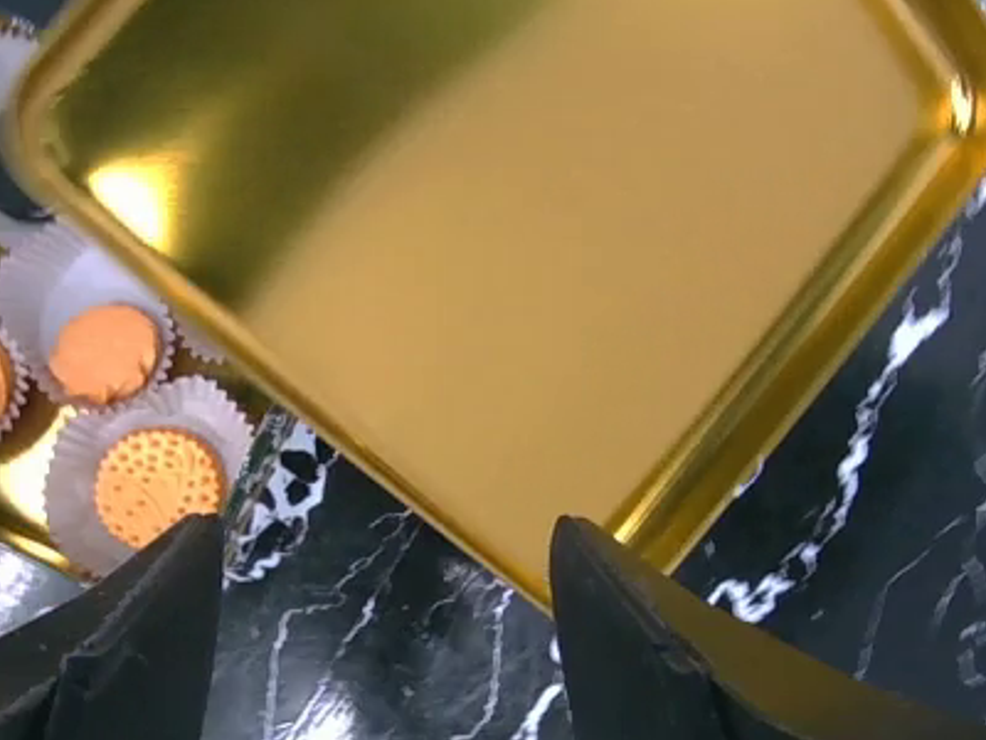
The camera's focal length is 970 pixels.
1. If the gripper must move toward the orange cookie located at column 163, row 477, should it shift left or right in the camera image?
Left.
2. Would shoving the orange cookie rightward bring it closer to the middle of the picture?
Yes.
